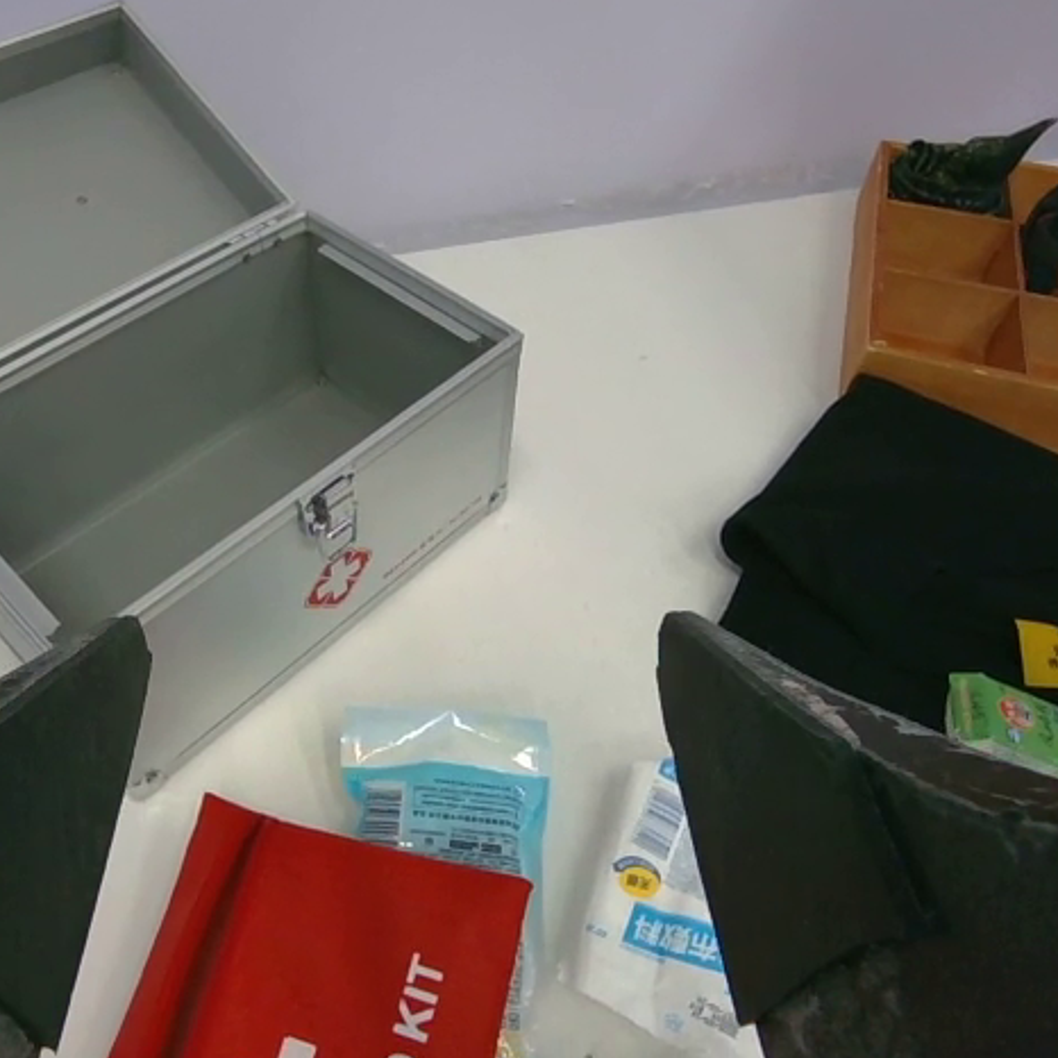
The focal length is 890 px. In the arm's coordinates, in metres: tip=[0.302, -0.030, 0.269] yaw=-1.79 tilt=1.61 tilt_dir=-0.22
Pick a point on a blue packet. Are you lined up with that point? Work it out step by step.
Blue packet: pixel (446, 782)
Where the gripper would land if lowered straight down: (426, 984)
Error right in the picture: about 0.010 m
Error up in the picture: about 0.084 m
Picture right, in the arm's axes = (cos(yaw), sin(yaw)) = (cos(-1.79), sin(-1.79)) = (-0.217, -0.976)
Picture up, in the arm's axes = (-sin(yaw), cos(yaw)) = (0.976, -0.217)
Move = error right * picture right + error up * picture up = 0.010 * (-0.217, -0.976) + 0.084 * (0.976, -0.217) = (0.080, -0.028) m
Target = tip + move = (0.302, -0.030) + (0.080, -0.028) = (0.382, -0.058) m
Distance to move = sqrt(0.080^2 + (-0.028)^2) = 0.085 m
Lined up (within 0.02 m)? 0.085 >= 0.02, so no
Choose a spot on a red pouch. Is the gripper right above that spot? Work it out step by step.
Red pouch: pixel (309, 945)
Where the gripper would land if lowered straight down: (426, 984)
Error right in the picture: about -0.042 m
Error up in the picture: about 0.013 m
Picture right, in the arm's axes = (cos(yaw), sin(yaw)) = (cos(-1.79), sin(-1.79)) = (-0.217, -0.976)
Picture up, in the arm's axes = (-sin(yaw), cos(yaw)) = (0.976, -0.217)
Move = error right * picture right + error up * picture up = -0.042 * (-0.217, -0.976) + 0.013 * (0.976, -0.217) = (0.022, 0.038) m
Target = tip + move = (0.302, -0.030) + (0.022, 0.038) = (0.324, 0.008) m
Distance to move = sqrt(0.022^2 + 0.038^2) = 0.044 m
Lined up (within 0.02 m)? 0.044 >= 0.02, so no
